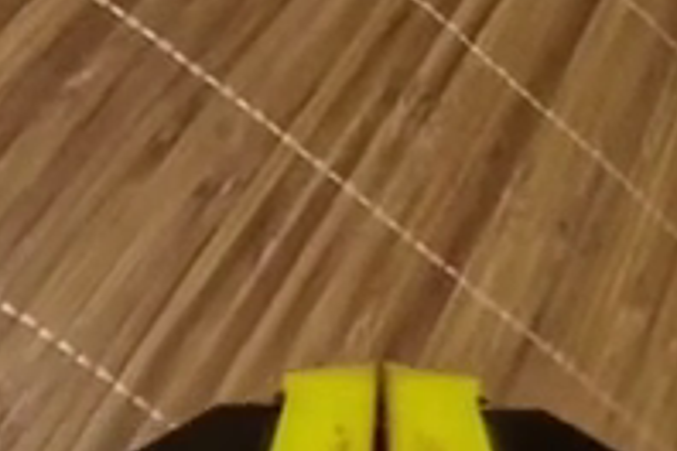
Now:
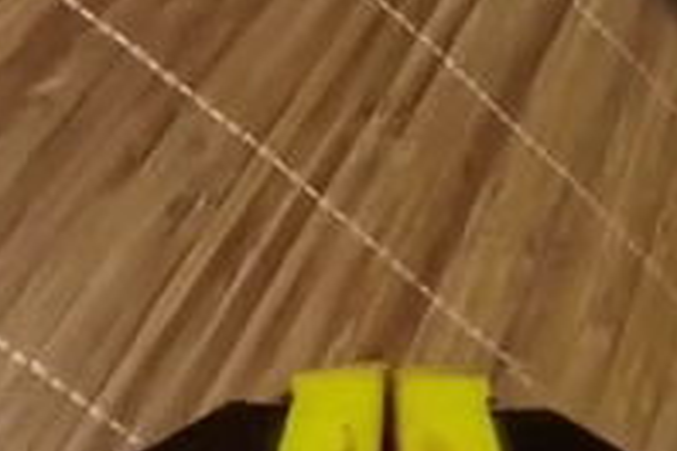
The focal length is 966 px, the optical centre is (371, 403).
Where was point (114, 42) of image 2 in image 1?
[142, 37]
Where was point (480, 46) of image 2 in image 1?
[510, 33]
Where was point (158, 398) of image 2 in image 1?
[181, 377]
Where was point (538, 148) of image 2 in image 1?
[571, 132]
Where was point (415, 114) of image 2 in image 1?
[441, 100]
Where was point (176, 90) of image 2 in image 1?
[202, 81]
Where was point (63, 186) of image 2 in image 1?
[92, 172]
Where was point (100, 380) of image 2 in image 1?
[125, 358]
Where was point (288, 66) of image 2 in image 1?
[314, 55]
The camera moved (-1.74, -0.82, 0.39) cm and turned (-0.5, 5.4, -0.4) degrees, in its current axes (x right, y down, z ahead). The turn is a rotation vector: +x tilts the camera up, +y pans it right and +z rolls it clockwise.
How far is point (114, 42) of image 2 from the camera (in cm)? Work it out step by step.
Match in image 1: (142, 37)
Lens distortion: too large to triangulate
Depth by eye ~ 23.0 cm
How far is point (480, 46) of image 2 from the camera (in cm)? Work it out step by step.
Match in image 1: (510, 33)
Lens distortion: too large to triangulate
Depth by eye ~ 30.4 cm
